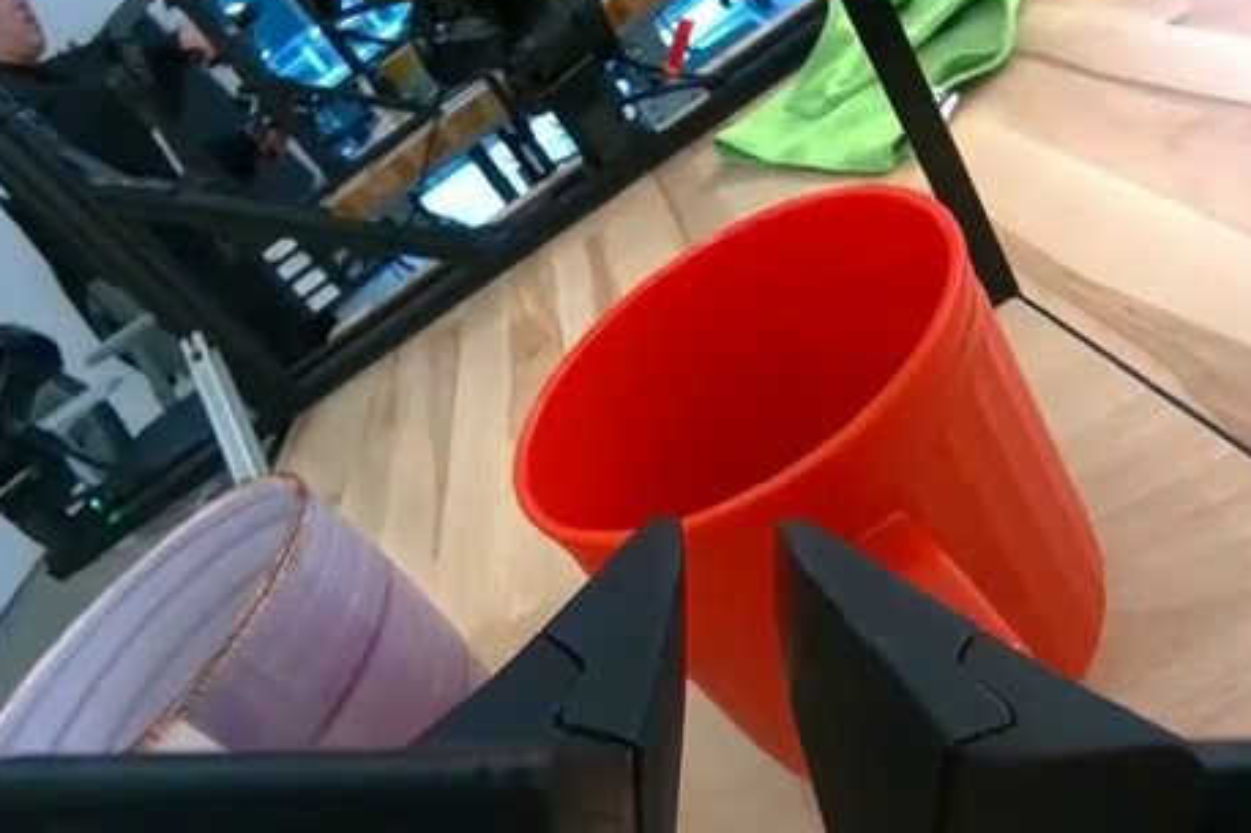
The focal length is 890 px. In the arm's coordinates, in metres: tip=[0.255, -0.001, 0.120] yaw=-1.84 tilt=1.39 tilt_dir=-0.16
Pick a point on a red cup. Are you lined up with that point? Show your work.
Red cup: pixel (793, 389)
Going straight down, the gripper lands: below the image
Error right in the image ≈ 0.000 m
Error up in the image ≈ 0.085 m
Image right, in the arm's axes = (cos(yaw), sin(yaw)) = (cos(-1.84), sin(-1.84)) = (-0.266, -0.964)
Image up, in the arm's axes = (-sin(yaw), cos(yaw)) = (0.964, -0.266)
Move = error right * image right + error up * image up = 0.000 * (-0.266, -0.964) + 0.085 * (0.964, -0.266) = (0.082, -0.023) m
New position = tip + move = (0.255, -0.001) + (0.082, -0.023) = (0.337, -0.024) m
Length of the move = sqrt(0.082^2 + (-0.023)^2) = 0.085 m
Lined up (within 0.02 m)? 0.085 >= 0.02, so no
